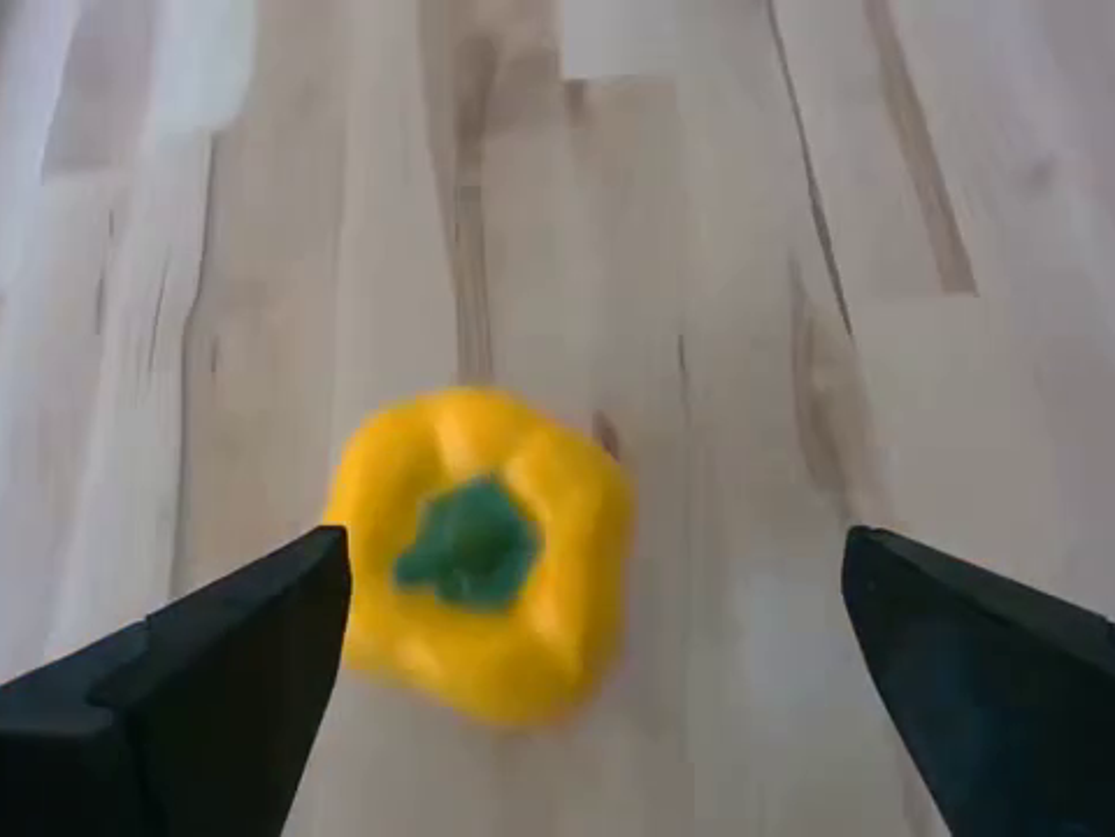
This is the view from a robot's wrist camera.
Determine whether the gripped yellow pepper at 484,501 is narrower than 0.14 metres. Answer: Yep
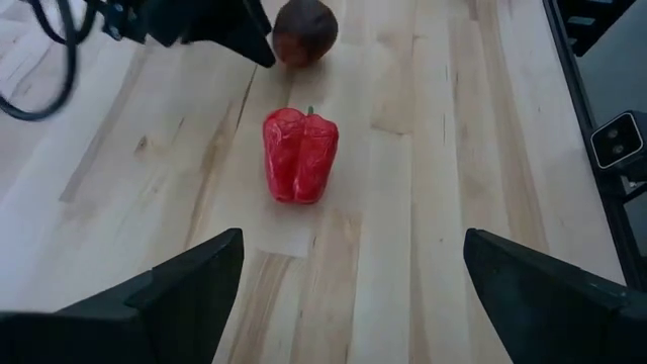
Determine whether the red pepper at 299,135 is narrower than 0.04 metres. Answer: Nope
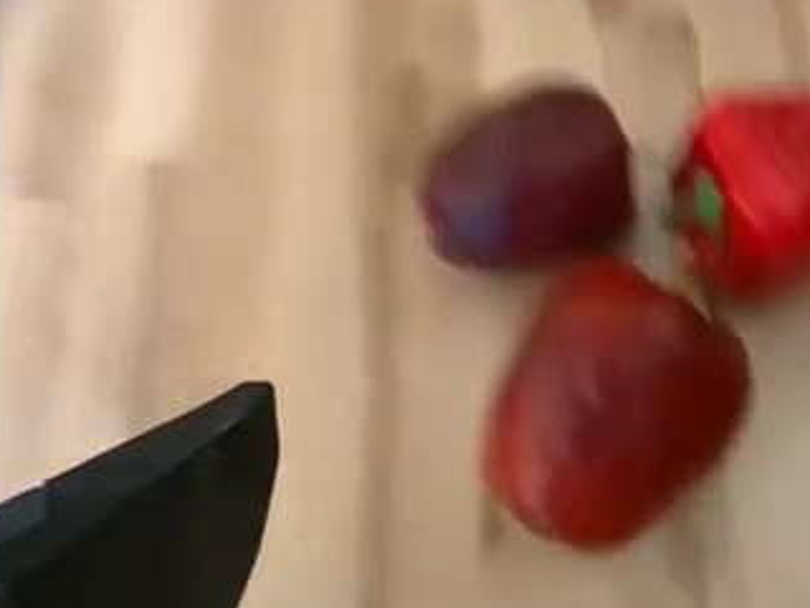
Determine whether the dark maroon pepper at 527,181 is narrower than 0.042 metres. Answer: Nope
